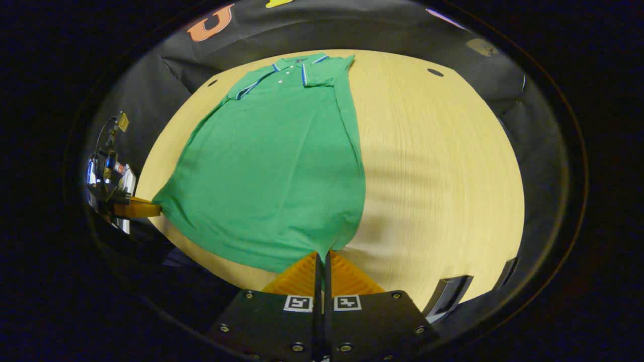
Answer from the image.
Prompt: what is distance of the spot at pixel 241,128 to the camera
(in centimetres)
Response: 25.8 centimetres

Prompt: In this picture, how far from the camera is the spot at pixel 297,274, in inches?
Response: 3.9 inches

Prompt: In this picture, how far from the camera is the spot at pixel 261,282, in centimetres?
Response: 15.7 centimetres

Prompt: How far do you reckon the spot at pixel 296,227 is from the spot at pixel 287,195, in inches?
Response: 1.7 inches

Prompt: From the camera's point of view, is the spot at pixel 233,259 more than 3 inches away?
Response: yes

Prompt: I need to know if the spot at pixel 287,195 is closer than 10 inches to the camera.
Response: yes

